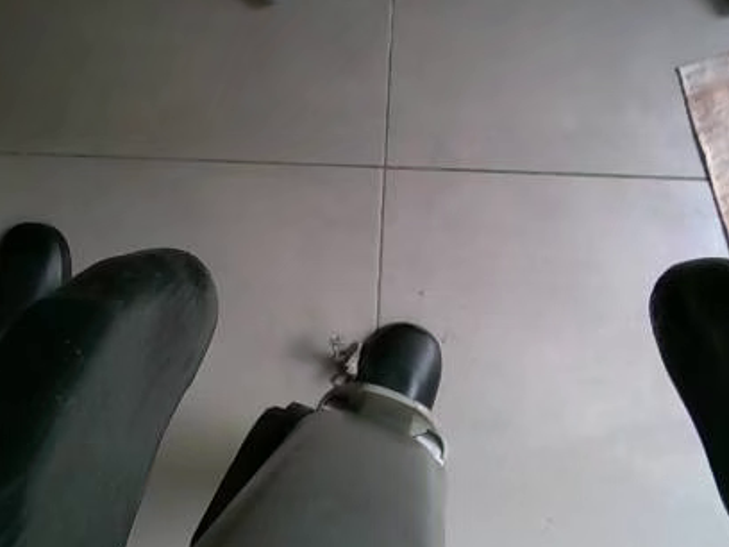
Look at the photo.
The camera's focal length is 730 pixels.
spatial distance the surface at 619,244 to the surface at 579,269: 0.04 m
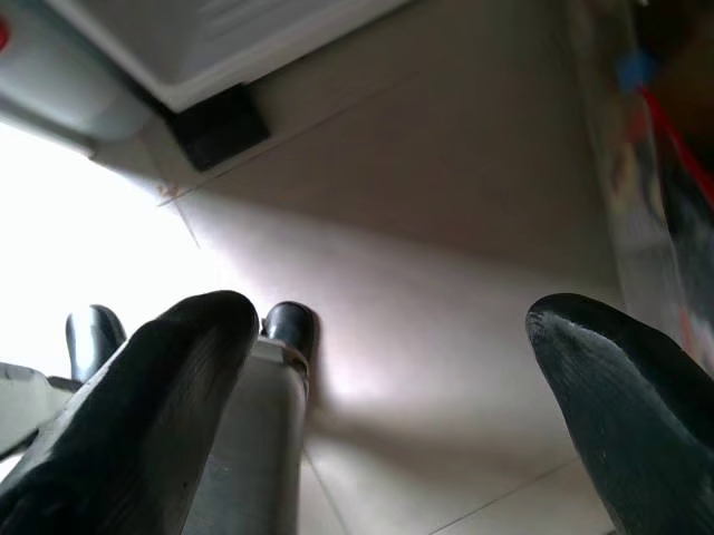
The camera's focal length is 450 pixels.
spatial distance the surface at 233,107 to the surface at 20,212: 0.34 m
